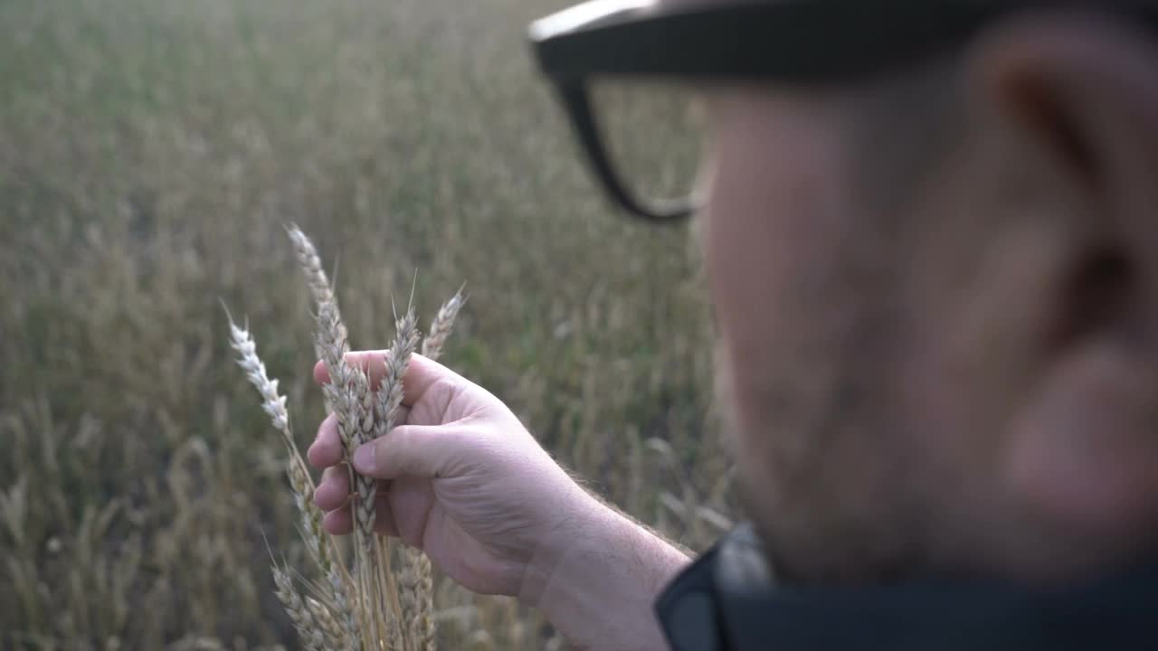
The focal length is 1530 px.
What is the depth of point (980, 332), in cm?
9.0
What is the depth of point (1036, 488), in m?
0.089
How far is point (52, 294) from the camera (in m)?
0.308
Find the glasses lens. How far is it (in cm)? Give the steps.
Position in the image: (651, 136)
Edges: (620, 80), (687, 197)
Apparent size = sqrt((687 - 620)^2 + (197 - 80)^2) = 135 px
Physical size ≈ 3.8 cm
Distance = focal length * physical size / apparent size = 1530 * 3.8 / 135 = 43.1 cm
